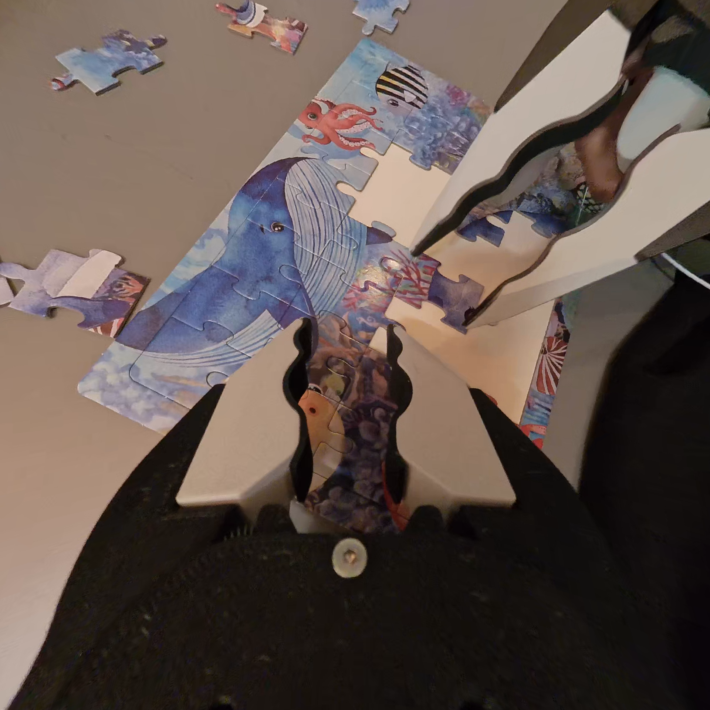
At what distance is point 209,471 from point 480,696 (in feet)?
0.197

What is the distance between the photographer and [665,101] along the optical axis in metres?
0.111

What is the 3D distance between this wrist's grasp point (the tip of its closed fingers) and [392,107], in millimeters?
172

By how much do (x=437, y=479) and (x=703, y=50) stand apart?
159 mm

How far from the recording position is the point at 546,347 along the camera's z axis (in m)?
0.179

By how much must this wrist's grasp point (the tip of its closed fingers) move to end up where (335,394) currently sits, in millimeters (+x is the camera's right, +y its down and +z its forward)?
(-10, 34, -2)

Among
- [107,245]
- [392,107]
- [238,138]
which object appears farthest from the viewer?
[392,107]

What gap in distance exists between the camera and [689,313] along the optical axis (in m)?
0.189

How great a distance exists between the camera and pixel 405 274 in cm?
17.7

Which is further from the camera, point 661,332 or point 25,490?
point 661,332

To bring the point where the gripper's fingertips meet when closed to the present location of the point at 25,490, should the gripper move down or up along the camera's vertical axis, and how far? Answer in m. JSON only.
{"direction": "down", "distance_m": 0.069}

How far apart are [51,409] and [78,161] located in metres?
0.133

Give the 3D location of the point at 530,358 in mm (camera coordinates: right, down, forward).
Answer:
(103, 2, 176)

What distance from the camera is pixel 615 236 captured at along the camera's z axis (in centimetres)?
10.9

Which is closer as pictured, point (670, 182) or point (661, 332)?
point (670, 182)

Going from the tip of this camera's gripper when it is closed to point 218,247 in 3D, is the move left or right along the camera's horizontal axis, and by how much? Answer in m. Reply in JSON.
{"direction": "left", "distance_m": 0.074}

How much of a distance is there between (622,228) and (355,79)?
207 mm

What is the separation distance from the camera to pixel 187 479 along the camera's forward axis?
6.7 cm

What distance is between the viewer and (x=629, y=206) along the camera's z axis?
0.106 m

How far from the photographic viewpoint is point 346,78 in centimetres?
21.1

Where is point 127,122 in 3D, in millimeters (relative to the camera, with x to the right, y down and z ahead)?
(-132, -135, 173)

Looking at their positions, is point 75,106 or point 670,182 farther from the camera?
point 75,106

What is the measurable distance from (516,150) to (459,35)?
22.0 centimetres

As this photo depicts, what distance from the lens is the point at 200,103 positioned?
7.28 inches

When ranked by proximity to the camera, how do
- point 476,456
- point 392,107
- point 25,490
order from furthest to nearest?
point 392,107
point 25,490
point 476,456

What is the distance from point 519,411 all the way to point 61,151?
287mm

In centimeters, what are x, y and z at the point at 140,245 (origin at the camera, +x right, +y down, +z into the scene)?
(-11.2, -5.7, 15.5)
